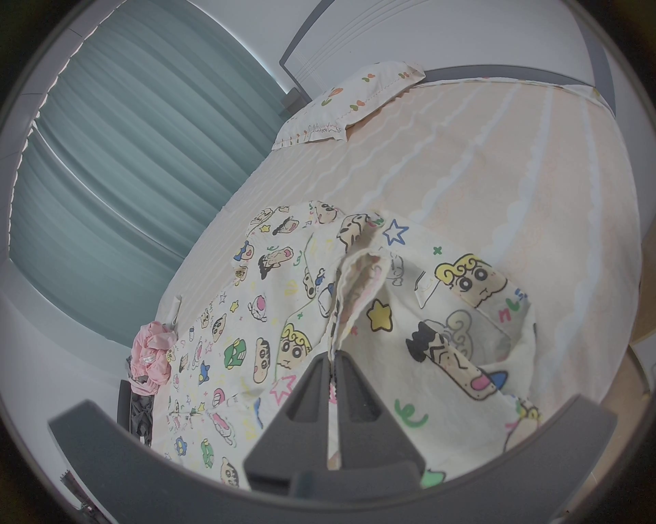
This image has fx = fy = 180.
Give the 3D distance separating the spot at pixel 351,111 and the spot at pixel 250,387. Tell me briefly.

Roughly 570 mm.

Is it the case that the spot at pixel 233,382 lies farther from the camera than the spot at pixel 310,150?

no

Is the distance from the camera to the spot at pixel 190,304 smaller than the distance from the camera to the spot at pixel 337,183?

no

